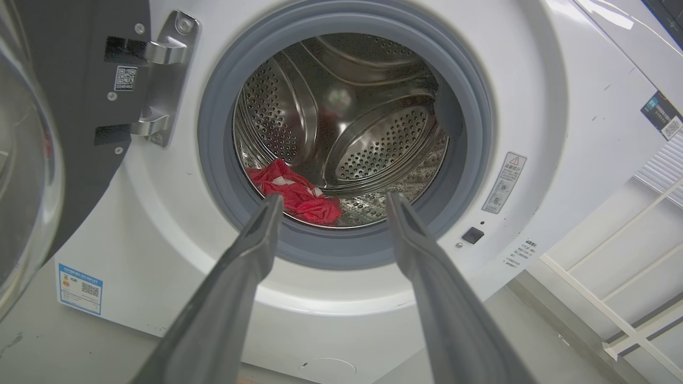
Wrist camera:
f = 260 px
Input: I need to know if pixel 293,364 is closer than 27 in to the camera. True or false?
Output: true
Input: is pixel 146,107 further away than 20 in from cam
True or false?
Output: false
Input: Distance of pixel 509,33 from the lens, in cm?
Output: About 24.2 cm.
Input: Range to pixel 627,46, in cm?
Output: Its depth is about 23.4 cm.
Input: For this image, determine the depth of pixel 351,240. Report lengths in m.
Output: Roughly 0.427 m.
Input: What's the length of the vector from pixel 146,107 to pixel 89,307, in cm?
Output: Close to 40.4 cm.
